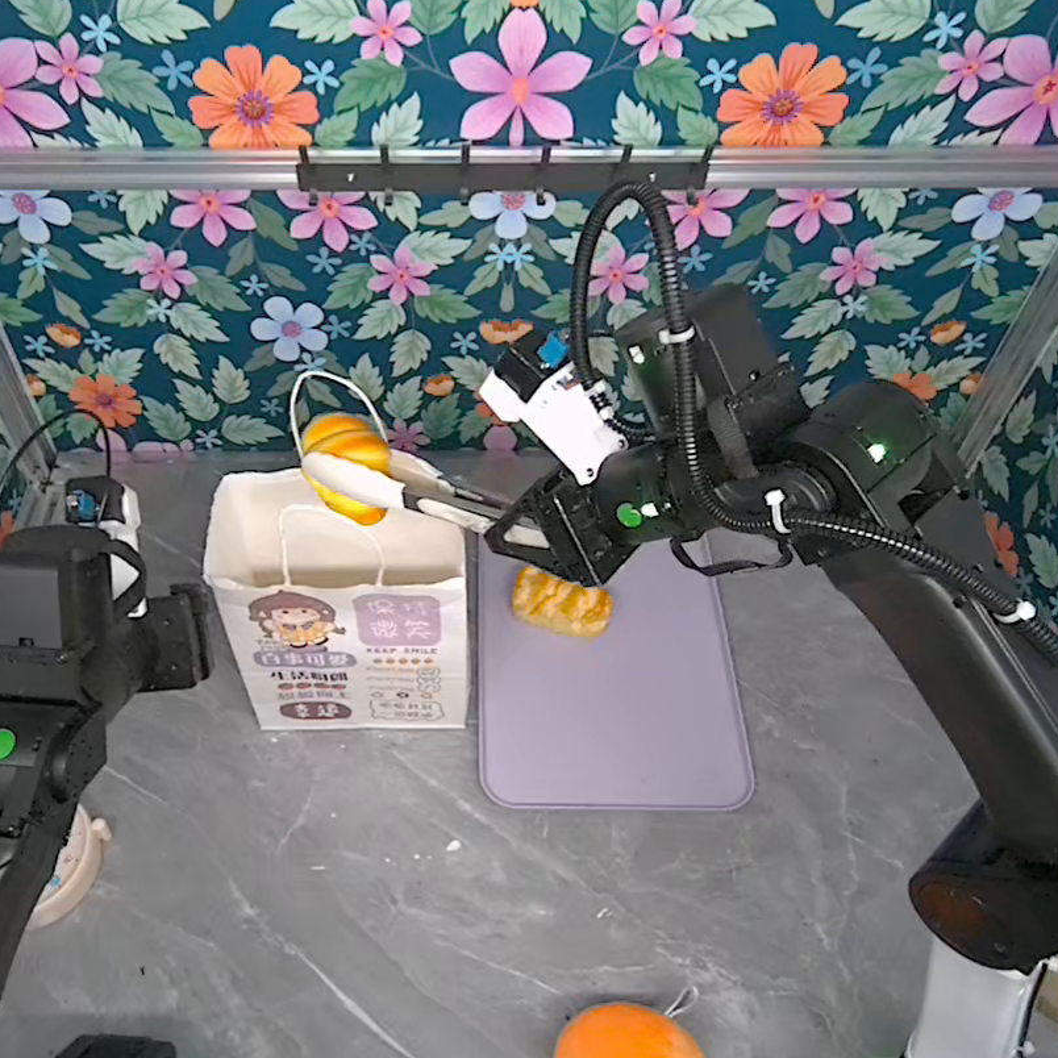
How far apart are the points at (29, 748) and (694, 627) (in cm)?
75.0
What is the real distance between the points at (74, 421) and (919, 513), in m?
1.068
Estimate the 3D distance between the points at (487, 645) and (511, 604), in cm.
5.6
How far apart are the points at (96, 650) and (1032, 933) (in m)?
0.526
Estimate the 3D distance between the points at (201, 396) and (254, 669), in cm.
44.4
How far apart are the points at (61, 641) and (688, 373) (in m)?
0.363
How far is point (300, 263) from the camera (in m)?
1.056
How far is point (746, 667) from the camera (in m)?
1.033
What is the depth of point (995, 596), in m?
0.444
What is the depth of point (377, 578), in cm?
76.4
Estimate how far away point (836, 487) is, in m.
0.438
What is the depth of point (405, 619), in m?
0.827
